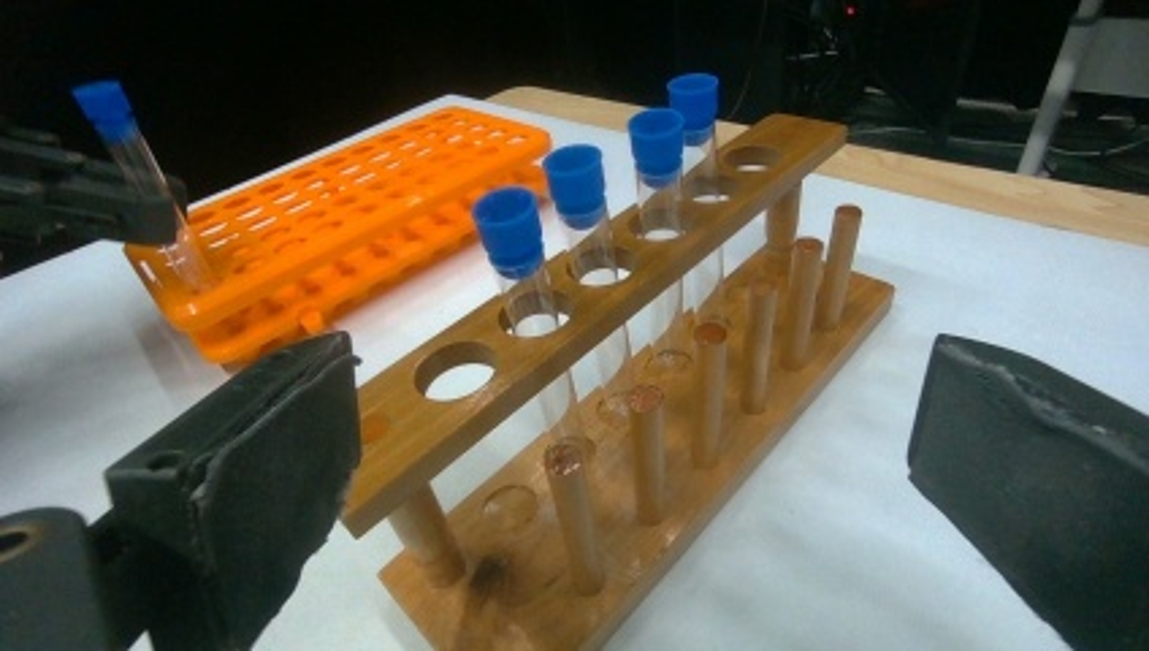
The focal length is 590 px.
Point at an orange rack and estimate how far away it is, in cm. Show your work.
Location: (321, 234)
Edges: (161, 310), (548, 146)
Apparent size = √((548 - 161)² + (310 - 146)²) = 420 px
Actual size ≈ 23.5 cm
Distance from the camera = focal length · actual size / apparent size = 590 · 23.5 / 420 = 33.0 cm
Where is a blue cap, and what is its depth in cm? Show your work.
Location: (505, 212)
Edges: (500, 191), (521, 278)
Apparent size = √((521 - 500)² + (278 - 191)²) = 89 px
Actual size ≈ 2.2 cm
Distance from the camera = focal length · actual size / apparent size = 590 · 2.2 / 89 = 14.6 cm
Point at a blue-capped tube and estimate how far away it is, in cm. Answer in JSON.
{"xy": [101, 99], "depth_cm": 22.5}
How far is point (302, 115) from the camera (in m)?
1.098
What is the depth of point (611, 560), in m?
0.187
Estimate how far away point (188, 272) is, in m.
0.280
